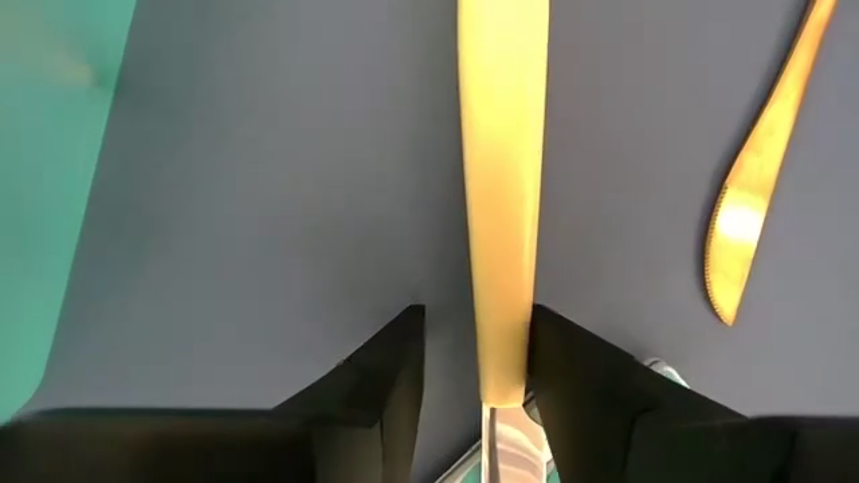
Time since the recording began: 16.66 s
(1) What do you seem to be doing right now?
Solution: I seem to be picking up or moving a utensil with a long yellow handle.
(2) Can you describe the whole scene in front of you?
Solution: I see a plain grey surface with a long yellow-handled utensil between my dark gripper fingers. A gold-coloured knife with a serrated edge lies to the right. A teal object is partly visible along the left edge, and some shiny items are partly hidden at the bottom.
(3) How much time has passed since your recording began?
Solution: 16.66 s have passed since the recording began.
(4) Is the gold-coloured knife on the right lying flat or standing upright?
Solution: The gold-coloured knife is lying flat on the grey surface.
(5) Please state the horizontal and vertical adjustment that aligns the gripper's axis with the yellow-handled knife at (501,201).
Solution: Right: 0.004 m, then up: 0.033 m
